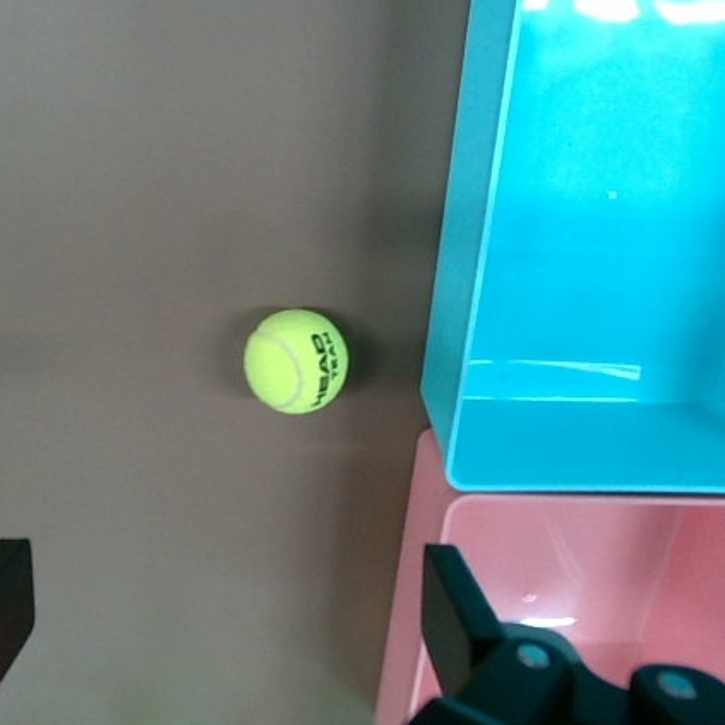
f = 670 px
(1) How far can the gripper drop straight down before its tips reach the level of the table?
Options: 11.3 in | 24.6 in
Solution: 11.3 in
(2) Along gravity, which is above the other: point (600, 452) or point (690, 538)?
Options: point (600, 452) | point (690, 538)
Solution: point (600, 452)
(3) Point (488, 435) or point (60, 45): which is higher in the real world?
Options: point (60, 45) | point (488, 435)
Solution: point (488, 435)
